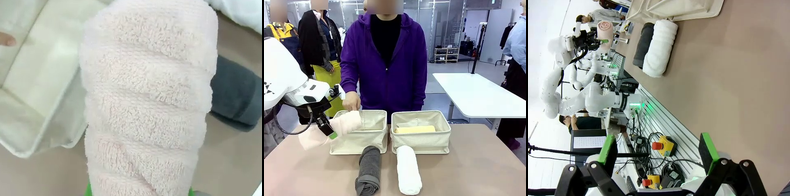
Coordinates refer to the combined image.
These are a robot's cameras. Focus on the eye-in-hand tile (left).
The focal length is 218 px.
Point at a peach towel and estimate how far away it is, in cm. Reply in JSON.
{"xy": [148, 110], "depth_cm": 8.5}
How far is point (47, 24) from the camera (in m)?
0.374
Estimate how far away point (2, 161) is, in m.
0.404
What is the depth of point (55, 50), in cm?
37.4
